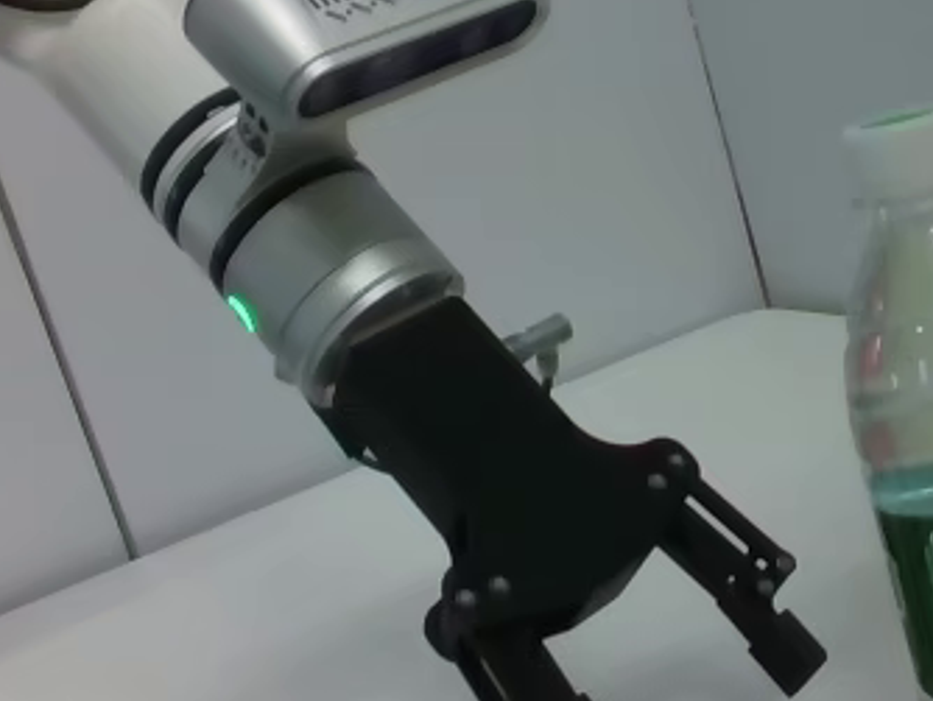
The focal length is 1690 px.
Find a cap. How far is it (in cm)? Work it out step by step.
Pixel: (909, 155)
Endpoints: (901, 110), (924, 193)
Span in pixels = √((924 − 901)² + (193 − 110)²) = 86 px
True span ≈ 2.2 cm
Distance = focal length × true span / span in pixels = 1690 × 2.2 / 86 = 43.2 cm
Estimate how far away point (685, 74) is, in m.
0.986
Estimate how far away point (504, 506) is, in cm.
43.9
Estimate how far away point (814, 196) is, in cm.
93.9
